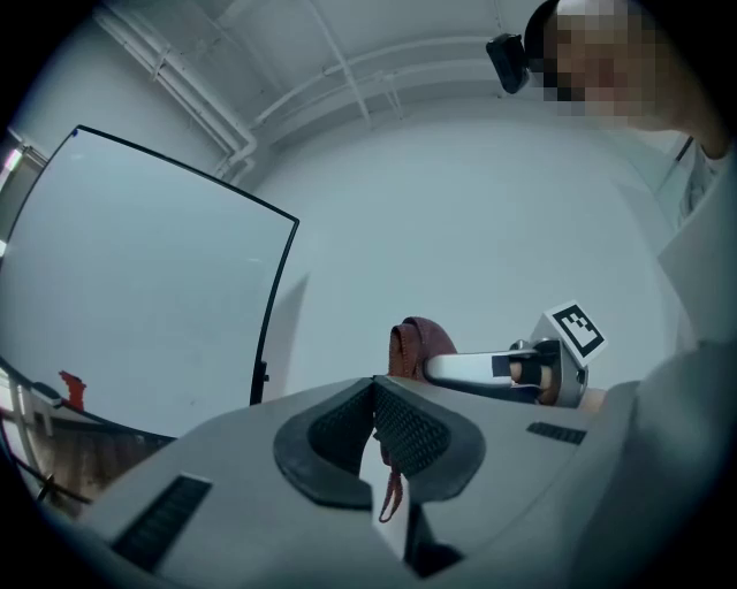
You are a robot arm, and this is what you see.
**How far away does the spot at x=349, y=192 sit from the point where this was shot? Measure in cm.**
approximately 98.2 cm

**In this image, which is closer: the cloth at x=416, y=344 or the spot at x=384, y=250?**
the cloth at x=416, y=344

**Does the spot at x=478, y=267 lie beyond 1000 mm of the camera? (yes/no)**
no

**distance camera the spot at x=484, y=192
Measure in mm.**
approximately 666 mm

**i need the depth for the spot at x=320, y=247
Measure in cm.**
approximately 90.5 cm

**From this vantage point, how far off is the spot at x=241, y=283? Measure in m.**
approximately 0.526 m

